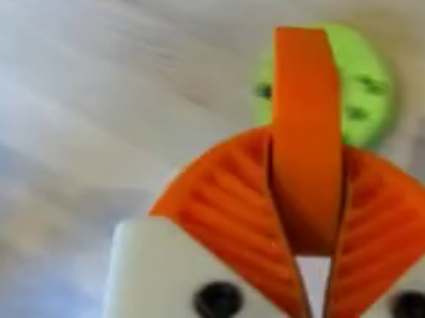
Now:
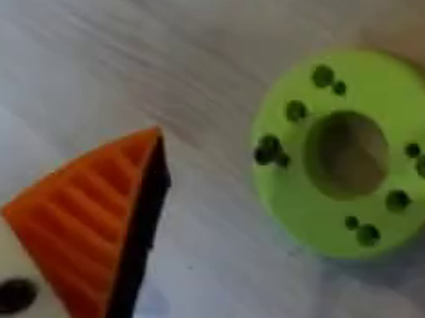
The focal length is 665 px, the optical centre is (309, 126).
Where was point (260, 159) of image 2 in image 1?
[257, 96]
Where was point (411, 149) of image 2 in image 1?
[355, 80]
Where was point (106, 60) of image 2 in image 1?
[136, 59]
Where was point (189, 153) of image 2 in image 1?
[200, 113]
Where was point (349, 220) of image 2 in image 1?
hidden
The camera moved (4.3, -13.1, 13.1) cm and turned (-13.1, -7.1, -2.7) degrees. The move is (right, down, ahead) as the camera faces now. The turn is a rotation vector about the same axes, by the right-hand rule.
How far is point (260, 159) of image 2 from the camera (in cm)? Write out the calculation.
In image 1: (257, 96)
Lens distortion: small
Corrected for the turn = (257, 96) rotated by (13.1, 7.1, 2.7) degrees = (345, -61)
Shift in y = -61 - 159 = -220 px
Pixels from centre = -61 - 126 = -187 px
Depth = (focal length * move down - pixels from centre * move ahead) / shift = (665 * (-13.1) - (-187) * 13.1) / (-220) = (-8711.5 - (-2449.7)) / (-220) = -6261.8 / (-220) = 28.5 cm
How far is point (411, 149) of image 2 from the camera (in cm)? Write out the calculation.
In image 1: (355, 80)
Lens distortion: small
Corrected for the turn = (355, 80) rotated by (13.1, 7.1, 2.7) degrees = (449, -76)
Shift in y = -76 - 149 = -225 px
Pixels from centre = -76 - 126 = -202 px
Depth = (focal length * move down - pixels from centre * move ahead) / shift = (665 * (-13.1) - (-202) * 13.1) / (-225) = (-8711.5 - (-2646.2)) / (-225) = -6065.3 / (-225) = 27.0 cm
